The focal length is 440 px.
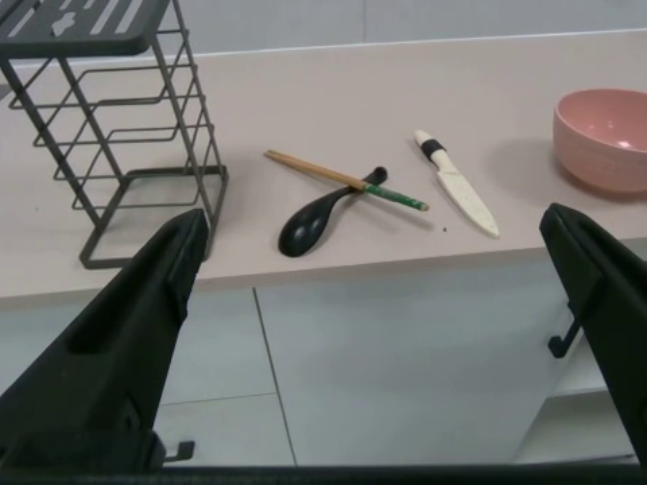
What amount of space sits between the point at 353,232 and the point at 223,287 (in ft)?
0.445

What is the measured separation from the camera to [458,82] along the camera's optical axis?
2.339 feet

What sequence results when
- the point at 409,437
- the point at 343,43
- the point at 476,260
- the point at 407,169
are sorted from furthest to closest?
the point at 343,43 > the point at 409,437 > the point at 407,169 > the point at 476,260

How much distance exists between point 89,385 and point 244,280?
33.6cm

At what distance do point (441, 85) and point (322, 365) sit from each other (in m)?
0.480

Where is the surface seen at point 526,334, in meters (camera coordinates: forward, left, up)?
(0.531, -0.250, -0.114)

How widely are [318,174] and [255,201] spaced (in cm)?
7.8

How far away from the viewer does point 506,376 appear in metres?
0.598

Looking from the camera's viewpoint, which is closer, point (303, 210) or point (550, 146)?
point (303, 210)

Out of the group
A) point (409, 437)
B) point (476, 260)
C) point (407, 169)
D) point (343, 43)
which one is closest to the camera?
point (476, 260)

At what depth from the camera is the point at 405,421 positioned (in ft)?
2.170

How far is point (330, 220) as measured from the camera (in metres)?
0.457

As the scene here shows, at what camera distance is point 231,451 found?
0.684 meters

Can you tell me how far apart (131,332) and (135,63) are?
892 mm

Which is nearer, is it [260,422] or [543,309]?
[543,309]

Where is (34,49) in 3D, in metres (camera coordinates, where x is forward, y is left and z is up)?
(0.306, 0.193, 0.129)

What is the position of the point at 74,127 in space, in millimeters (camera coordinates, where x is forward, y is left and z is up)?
(642, 350, 162)

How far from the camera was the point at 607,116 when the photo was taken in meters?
0.510

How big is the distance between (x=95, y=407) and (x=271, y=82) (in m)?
0.736

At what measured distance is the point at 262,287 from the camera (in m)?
0.431

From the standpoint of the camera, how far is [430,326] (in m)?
0.500

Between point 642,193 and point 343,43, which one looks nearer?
point 642,193

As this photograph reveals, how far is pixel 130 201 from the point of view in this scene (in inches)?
19.77
